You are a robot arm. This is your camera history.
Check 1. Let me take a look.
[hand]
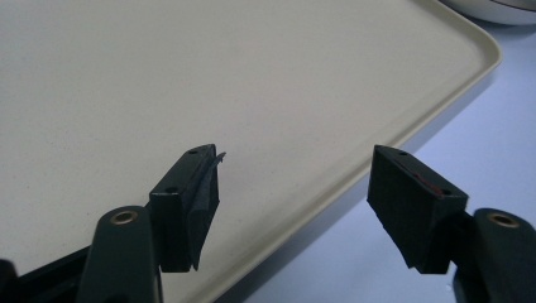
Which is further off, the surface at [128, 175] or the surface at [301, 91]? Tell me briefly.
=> It's the surface at [301, 91].
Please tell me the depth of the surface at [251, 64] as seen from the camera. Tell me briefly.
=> Close to 23.1cm.
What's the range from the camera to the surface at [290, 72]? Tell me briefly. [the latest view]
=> Around 22.9cm.
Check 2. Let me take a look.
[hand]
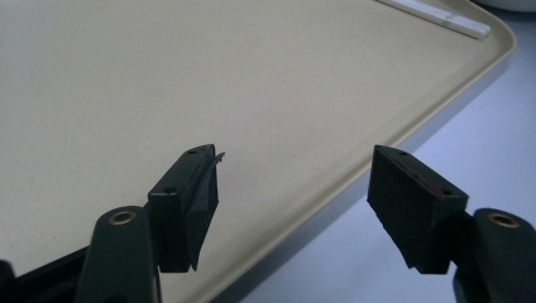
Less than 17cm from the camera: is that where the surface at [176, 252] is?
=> Yes.
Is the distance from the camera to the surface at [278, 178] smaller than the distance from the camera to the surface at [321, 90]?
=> Yes.
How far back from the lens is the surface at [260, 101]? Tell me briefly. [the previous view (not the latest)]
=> Estimated at 21.3cm.
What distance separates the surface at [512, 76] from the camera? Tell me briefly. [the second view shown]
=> Roughly 26.2cm from the viewpoint.
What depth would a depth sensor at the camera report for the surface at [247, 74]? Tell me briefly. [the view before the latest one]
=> I'd say 22.5cm.
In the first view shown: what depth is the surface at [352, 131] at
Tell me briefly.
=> 20.5cm, roughly.
